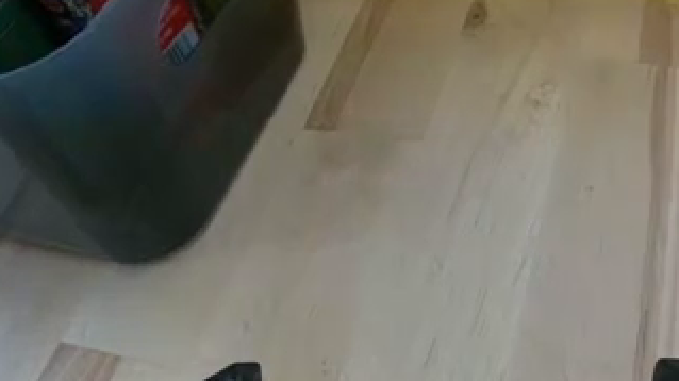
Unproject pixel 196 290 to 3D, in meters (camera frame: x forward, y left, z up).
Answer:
(0.211, 0.043, -0.031)

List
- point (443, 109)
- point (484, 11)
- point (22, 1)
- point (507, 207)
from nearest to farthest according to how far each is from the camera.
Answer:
point (22, 1)
point (507, 207)
point (443, 109)
point (484, 11)

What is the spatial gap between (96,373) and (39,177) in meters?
0.057

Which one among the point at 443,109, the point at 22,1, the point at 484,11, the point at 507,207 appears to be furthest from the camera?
the point at 484,11

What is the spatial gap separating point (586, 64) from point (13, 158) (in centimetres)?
18.2

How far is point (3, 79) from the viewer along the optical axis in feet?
0.547

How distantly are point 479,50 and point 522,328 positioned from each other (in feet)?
0.381

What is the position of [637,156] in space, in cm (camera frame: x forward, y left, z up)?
(20.9, -9.2, 1.1)

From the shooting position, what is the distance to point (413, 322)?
0.187m

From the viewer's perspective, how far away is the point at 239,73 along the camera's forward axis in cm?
23.3

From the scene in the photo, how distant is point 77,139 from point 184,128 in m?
0.034

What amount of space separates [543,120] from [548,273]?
2.39 inches

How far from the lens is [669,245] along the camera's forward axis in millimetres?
186

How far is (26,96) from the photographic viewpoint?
172mm

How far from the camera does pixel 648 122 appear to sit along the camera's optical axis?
217mm

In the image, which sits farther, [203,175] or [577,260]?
[203,175]

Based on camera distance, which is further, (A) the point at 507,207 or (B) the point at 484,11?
(B) the point at 484,11

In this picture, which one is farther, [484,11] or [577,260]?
[484,11]

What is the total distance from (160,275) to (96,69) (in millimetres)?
69

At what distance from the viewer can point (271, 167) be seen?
238 mm

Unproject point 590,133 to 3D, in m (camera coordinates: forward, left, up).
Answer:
(0.219, -0.081, 0.018)

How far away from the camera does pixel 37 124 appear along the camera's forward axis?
178 millimetres

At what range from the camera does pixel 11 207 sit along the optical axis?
217 mm
